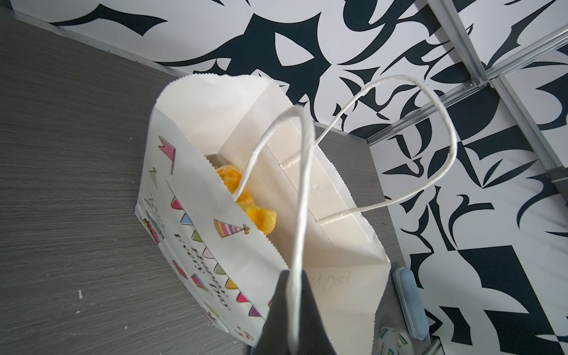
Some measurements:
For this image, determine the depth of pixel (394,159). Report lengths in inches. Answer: The estimated depth of pixel (394,159) from the camera is 33.7 inches.
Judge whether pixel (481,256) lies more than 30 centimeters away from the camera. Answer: yes
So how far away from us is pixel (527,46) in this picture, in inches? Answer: Pixel (527,46) is at a depth of 22.6 inches.
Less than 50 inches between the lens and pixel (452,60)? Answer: yes
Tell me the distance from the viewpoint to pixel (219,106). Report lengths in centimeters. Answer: Pixel (219,106) appears at a camera distance of 20.3 centimeters.
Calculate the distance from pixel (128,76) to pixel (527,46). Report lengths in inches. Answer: The vector from pixel (128,76) to pixel (527,46) has a length of 39.9 inches.
